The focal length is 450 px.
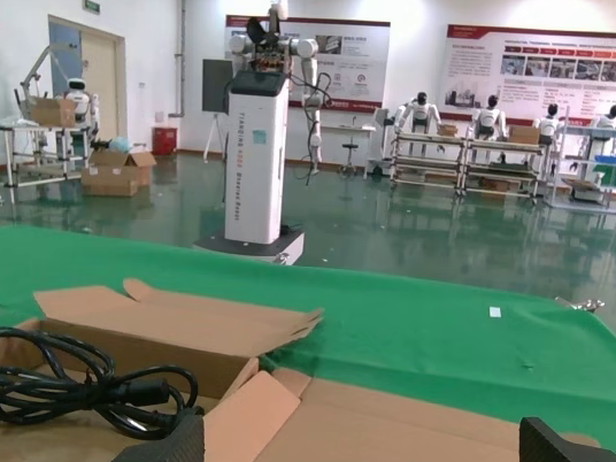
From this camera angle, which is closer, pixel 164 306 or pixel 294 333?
pixel 294 333

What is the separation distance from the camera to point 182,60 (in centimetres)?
707.9

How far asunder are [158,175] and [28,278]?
5501mm

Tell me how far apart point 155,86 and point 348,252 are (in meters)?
4.831

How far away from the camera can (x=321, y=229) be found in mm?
4009

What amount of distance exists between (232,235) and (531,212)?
385.3cm

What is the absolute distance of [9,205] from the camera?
4171 mm

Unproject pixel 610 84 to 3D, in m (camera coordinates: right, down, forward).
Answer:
(3.945, -1.913, 5.681)

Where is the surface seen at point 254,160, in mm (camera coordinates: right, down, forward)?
(-296, -393, 2538)

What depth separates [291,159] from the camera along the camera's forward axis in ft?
21.021

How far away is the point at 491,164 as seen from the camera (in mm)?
5694

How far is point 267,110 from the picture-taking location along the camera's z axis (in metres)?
2.459

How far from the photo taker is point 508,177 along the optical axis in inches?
221.27

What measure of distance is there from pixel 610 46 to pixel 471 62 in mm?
1715

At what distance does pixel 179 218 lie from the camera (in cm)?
416.6

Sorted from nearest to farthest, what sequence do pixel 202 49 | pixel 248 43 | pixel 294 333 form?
pixel 294 333
pixel 248 43
pixel 202 49

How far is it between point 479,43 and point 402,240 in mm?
3722

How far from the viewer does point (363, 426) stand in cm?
40.7

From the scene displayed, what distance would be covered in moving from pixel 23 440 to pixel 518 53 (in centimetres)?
677.1

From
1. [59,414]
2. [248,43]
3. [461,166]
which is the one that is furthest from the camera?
[461,166]

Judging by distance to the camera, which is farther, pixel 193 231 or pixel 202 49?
pixel 202 49

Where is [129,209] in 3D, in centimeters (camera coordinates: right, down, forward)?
(-170.4, -20.2, 437.3)

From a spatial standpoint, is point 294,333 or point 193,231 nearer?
point 294,333
